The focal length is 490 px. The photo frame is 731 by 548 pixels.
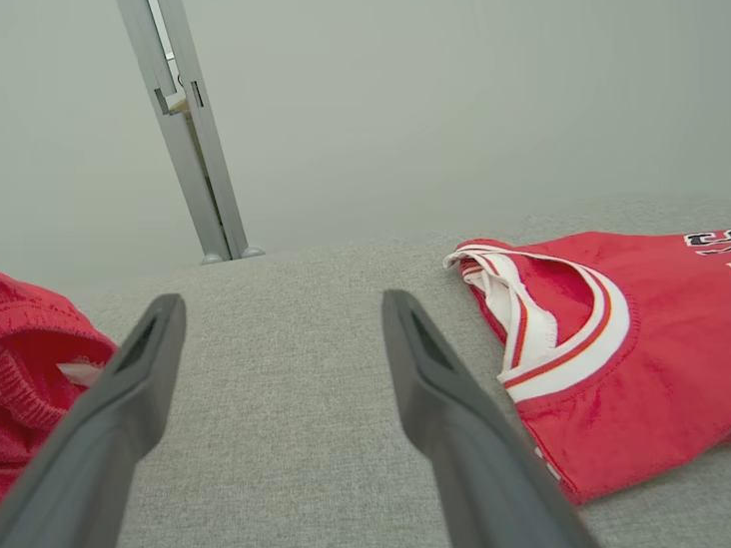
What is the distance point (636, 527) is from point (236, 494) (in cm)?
17.1

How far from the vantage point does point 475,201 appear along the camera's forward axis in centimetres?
77.4

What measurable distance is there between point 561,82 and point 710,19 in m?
0.183

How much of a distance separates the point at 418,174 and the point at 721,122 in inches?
15.82

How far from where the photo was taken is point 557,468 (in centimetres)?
22.6

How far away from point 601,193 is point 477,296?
0.514 meters

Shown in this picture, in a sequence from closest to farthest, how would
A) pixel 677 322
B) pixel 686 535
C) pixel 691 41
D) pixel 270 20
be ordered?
1. pixel 686 535
2. pixel 677 322
3. pixel 270 20
4. pixel 691 41

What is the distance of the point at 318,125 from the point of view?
0.696 m

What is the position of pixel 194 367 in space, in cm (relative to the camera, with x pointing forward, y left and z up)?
(31.9, 11.4, -6.4)

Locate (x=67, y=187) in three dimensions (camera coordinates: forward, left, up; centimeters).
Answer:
(70.1, 46.4, 13.8)

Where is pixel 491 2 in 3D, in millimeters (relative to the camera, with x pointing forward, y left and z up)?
(643, -155, 338)

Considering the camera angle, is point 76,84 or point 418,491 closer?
point 418,491

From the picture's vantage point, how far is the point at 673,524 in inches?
8.61

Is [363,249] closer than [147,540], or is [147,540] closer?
[147,540]

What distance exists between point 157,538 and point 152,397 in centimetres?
18.4

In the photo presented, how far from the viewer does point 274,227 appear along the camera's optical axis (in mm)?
768

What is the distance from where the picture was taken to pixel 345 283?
0.398 m

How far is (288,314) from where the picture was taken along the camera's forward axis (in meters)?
0.363

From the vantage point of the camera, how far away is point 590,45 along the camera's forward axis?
68.2 centimetres

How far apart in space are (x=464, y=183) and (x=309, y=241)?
24.6cm

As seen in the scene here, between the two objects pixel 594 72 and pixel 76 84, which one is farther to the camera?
pixel 594 72

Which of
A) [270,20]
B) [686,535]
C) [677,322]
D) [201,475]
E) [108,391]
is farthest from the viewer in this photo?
[270,20]

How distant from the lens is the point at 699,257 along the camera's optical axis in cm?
33.3
